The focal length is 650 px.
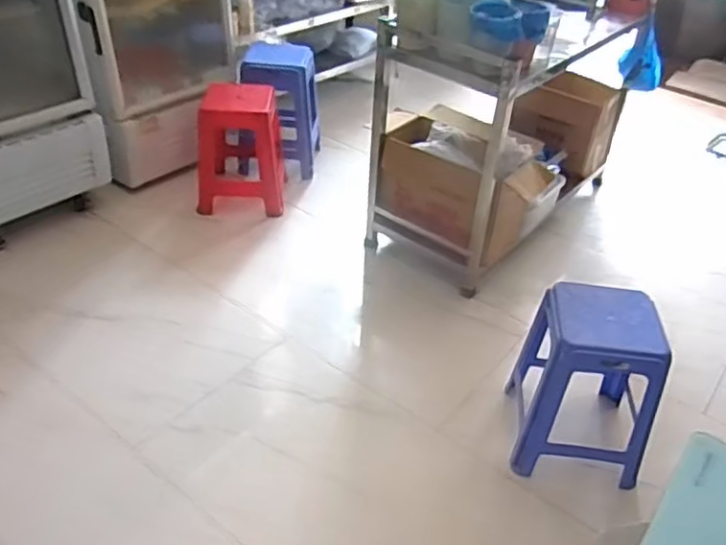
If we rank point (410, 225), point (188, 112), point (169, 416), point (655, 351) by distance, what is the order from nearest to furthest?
point (655, 351) → point (169, 416) → point (410, 225) → point (188, 112)

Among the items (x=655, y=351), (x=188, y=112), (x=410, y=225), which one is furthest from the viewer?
(x=188, y=112)

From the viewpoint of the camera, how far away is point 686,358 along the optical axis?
2224 mm

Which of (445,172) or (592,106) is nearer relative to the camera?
(445,172)

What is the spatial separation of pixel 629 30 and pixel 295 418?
1.817 m

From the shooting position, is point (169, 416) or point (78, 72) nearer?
point (169, 416)

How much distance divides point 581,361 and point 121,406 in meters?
1.154

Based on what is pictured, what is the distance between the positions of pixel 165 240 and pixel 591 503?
67.29 inches

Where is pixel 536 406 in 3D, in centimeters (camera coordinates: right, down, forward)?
(42.5, 32.8, 157.8)

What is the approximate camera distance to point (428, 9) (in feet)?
6.245

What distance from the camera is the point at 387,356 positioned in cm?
218.3

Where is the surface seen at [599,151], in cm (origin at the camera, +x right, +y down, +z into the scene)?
(97.8, -50.1, 265.1)

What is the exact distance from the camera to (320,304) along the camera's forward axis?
2.469m

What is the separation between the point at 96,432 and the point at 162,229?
3.328 feet

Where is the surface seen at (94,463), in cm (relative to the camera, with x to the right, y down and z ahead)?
(-64.5, 46.1, 159.6)

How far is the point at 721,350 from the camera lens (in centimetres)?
214.9

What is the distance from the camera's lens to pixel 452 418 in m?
1.939

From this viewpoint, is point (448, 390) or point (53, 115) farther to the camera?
point (53, 115)

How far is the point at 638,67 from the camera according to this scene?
2.547 meters

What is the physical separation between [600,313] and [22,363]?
5.219 feet

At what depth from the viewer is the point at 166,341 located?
6.230ft

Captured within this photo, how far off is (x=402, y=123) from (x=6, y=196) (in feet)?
4.464

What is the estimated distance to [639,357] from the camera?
4.816 ft
